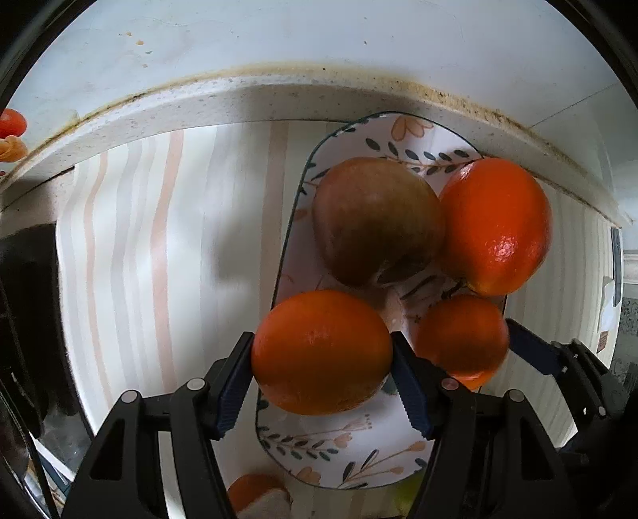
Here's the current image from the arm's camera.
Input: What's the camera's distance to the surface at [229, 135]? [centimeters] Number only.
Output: 14.9
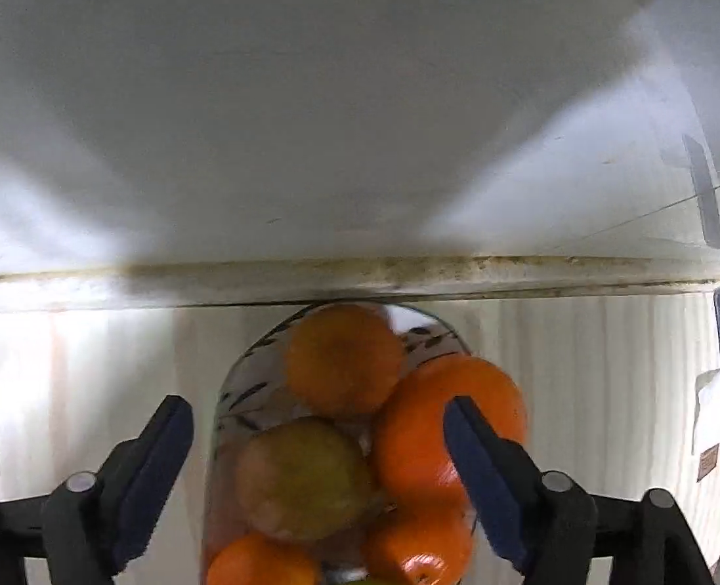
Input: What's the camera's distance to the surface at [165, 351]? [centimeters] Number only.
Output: 20.6
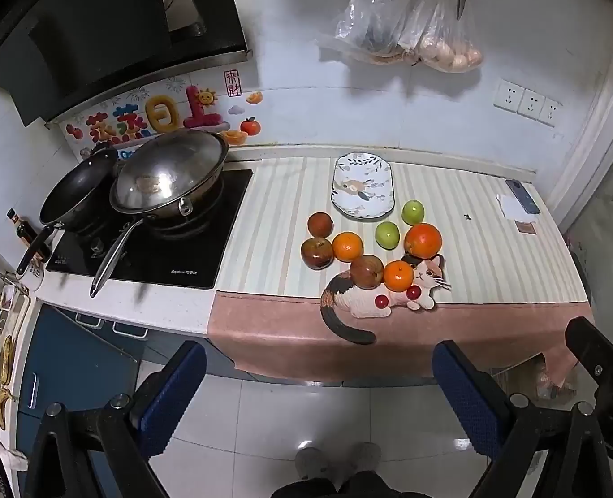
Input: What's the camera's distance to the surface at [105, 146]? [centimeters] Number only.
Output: 75.9
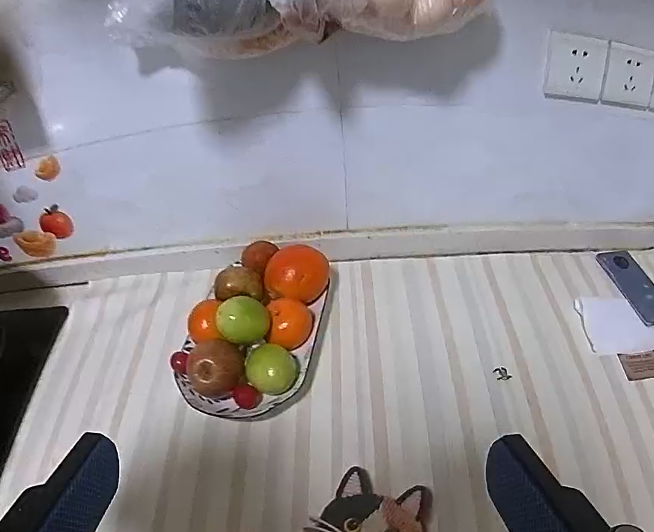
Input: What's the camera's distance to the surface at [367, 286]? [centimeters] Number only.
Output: 64.6
